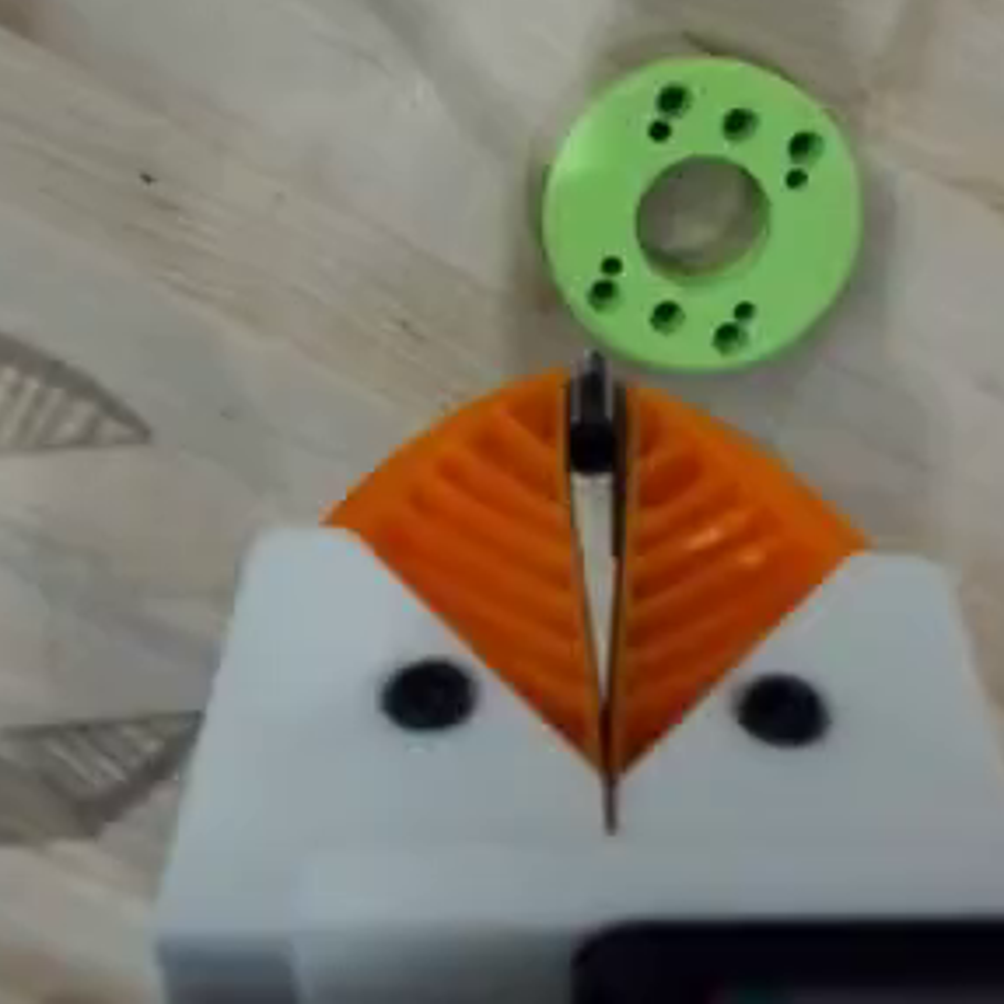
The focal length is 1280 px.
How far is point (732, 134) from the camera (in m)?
0.35
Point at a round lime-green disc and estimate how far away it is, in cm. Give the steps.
Pixel: (704, 106)
Opposite edges: (543, 213), (858, 213)
Size in the image = 858 − 543 = 315 px
Physical size ≈ 8.7 cm
Depth = focal length × physical size ÷ size in the image = 1280 × 8.7 ÷ 315 = 35.4 cm
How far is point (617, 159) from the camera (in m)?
0.35
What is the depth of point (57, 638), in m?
0.41
